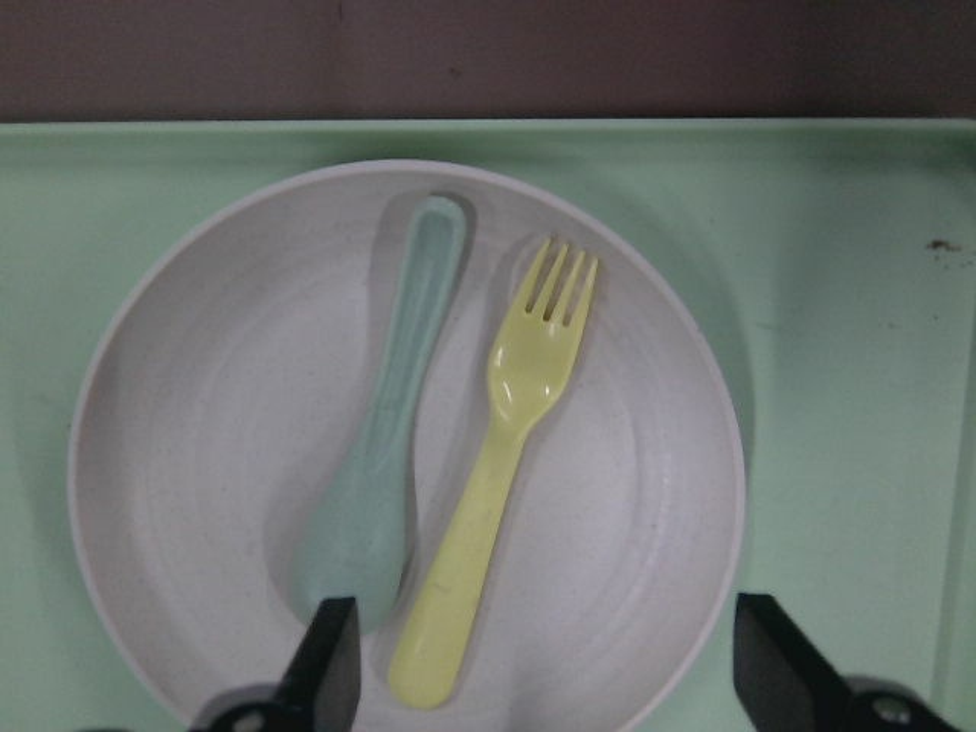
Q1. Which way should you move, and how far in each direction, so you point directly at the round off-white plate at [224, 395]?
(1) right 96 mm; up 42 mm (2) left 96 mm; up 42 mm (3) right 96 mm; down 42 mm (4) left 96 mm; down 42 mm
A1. 2

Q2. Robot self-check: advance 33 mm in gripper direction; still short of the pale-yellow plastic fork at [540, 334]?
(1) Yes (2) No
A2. 1

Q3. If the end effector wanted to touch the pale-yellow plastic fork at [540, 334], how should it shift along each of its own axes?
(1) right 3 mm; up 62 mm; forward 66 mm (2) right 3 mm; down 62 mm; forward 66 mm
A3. 1

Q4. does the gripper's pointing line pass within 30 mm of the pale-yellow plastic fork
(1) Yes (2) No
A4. 2

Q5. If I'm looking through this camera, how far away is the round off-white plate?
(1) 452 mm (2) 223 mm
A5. 2

